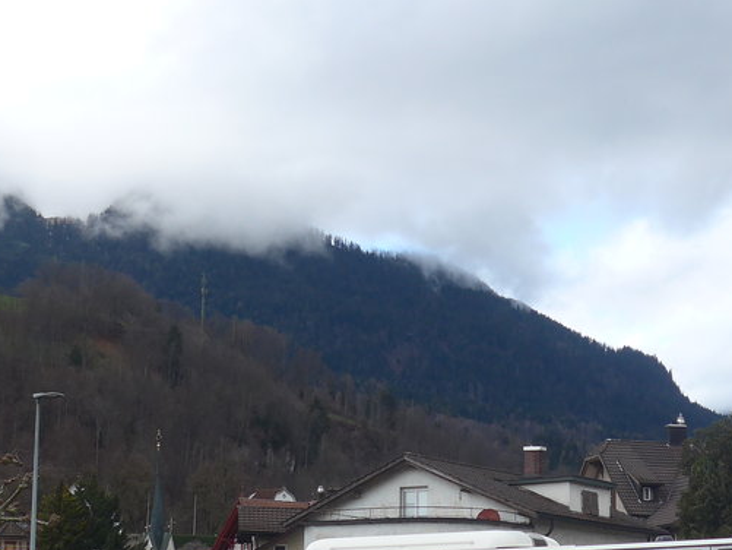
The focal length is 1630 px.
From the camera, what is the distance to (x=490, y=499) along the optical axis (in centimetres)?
6910

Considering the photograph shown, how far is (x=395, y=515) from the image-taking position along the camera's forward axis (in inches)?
2773

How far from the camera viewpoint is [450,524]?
6677 cm

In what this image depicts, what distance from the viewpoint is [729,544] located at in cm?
1670

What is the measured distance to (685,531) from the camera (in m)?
62.9

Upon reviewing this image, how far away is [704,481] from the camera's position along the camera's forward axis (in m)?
61.5

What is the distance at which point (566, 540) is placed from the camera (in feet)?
232

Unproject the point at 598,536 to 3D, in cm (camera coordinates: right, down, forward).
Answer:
(1049, 1179, 7297)

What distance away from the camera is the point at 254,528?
76465mm

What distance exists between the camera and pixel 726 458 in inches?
2428
